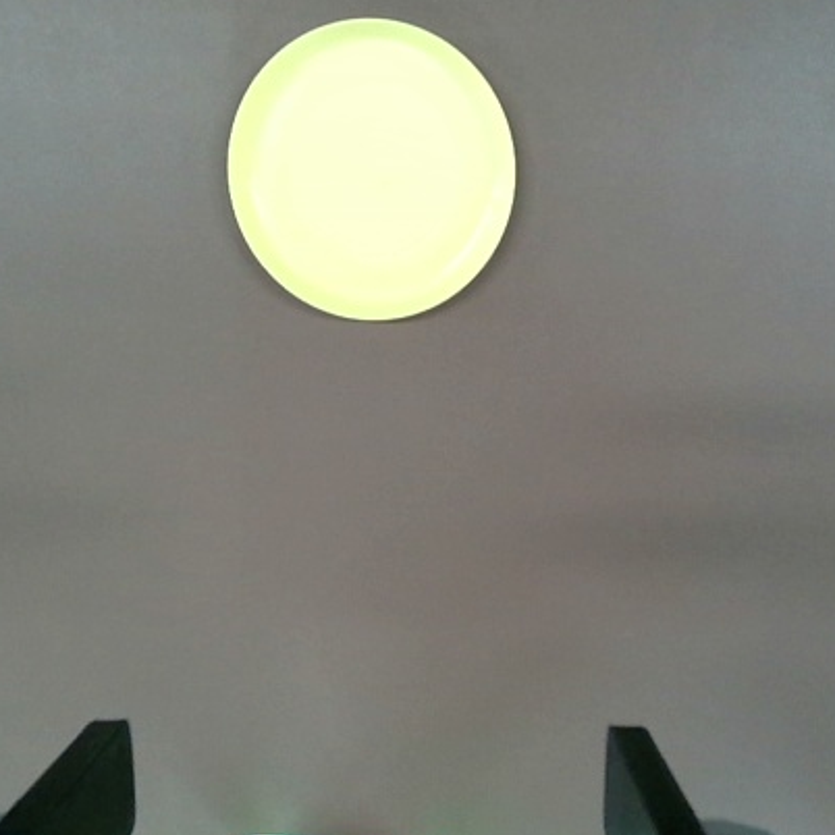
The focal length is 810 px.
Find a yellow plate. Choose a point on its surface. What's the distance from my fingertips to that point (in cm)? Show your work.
Where the fingertips would meet: at (378, 746), depth ~ 16.4 cm
Yellow plate: at (372, 165), depth ~ 53.0 cm
Ahead = object depth - fingertip depth = 53.0 - 16.4 = 36.6 cm
Right of the fingertips ~ -2.8 cm
Down from the fingertips ~ -25.1 cm
Total distance = sqrt(ahead**2 + right**2 + down**2) = sqrt(36.6**2 + (-2.8)**2 + (-25.1)**2) = 44.5 cm
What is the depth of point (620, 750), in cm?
14.0
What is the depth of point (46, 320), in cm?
55.5
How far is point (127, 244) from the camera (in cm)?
54.2
